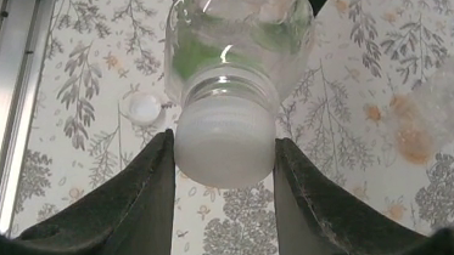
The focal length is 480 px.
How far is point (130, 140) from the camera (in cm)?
43.6
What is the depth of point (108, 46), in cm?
47.3
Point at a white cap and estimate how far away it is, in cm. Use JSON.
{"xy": [225, 134], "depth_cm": 14.5}
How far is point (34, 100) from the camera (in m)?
0.43
